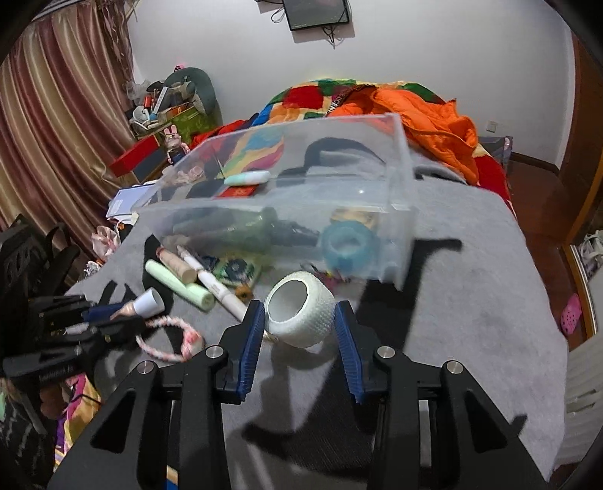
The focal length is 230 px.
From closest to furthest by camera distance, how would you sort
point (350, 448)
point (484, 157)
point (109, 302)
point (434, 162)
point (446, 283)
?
1. point (350, 448)
2. point (446, 283)
3. point (109, 302)
4. point (434, 162)
5. point (484, 157)

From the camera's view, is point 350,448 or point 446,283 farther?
point 446,283

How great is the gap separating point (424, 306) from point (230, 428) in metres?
0.153

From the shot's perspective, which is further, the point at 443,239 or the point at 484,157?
the point at 484,157

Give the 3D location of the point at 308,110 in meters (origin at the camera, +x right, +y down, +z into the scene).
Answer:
(0.027, -0.468, 0.723)

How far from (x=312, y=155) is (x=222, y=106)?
6.192 feet

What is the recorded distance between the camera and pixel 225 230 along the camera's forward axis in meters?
0.176

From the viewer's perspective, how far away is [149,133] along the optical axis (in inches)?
56.63

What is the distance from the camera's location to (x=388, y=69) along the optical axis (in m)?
1.190

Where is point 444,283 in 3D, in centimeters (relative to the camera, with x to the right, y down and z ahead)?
(10.7, 2.8, 15.0)

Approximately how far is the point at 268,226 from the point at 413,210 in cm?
9.3

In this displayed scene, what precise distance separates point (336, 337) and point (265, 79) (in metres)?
1.873

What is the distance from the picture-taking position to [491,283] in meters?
0.135

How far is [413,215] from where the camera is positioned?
0.365 feet

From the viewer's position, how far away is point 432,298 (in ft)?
0.484

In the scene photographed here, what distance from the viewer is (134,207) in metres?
0.196

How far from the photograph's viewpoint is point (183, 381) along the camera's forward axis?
0.059 metres

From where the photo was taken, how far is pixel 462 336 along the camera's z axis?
0.121 metres

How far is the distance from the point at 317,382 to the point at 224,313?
90 millimetres

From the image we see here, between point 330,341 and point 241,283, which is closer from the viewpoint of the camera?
point 330,341

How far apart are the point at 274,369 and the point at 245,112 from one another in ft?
6.605

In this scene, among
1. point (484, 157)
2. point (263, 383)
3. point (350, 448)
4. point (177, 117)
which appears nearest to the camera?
point (350, 448)

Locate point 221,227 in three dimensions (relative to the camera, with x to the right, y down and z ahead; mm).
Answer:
(-62, -14, 174)
